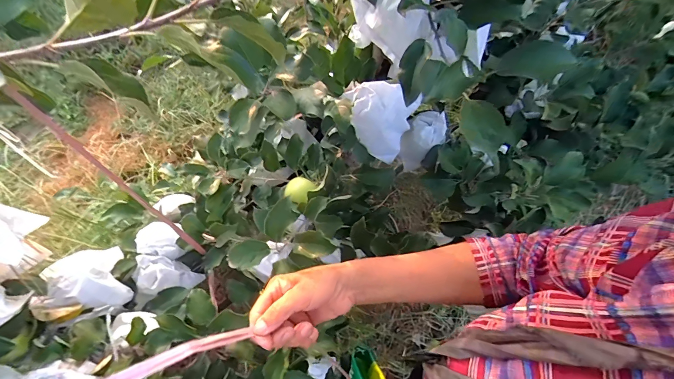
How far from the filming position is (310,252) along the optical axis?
0.462 metres

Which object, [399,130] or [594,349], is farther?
[399,130]

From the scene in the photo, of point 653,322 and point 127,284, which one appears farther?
point 127,284

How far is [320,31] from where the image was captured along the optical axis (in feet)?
2.269

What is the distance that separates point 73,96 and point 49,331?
1.666 meters

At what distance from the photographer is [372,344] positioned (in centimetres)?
114.2

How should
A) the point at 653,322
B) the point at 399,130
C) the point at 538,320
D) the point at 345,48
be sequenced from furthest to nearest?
the point at 399,130 → the point at 345,48 → the point at 538,320 → the point at 653,322

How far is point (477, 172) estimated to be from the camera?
575mm

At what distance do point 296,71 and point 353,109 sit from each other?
0.514 feet

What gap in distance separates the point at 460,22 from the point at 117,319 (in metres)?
0.664

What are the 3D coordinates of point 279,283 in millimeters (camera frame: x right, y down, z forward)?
(-65, 107, 368)

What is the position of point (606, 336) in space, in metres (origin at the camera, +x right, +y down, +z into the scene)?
(0.181, 0.099, 0.217)

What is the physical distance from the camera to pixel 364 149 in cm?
55.4

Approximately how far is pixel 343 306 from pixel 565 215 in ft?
1.102

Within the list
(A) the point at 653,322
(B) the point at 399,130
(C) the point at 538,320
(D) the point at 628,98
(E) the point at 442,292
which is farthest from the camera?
(D) the point at 628,98

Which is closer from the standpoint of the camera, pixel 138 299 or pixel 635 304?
pixel 635 304

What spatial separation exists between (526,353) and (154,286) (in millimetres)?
605

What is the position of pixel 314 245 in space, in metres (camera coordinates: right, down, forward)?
(-0.033, 0.081, 0.464)

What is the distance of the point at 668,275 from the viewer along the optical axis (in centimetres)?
20.5

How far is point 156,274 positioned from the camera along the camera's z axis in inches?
24.08

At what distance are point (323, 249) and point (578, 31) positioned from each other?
0.585 m

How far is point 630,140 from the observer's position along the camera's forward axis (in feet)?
1.903

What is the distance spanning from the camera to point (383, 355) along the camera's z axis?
112.4 centimetres
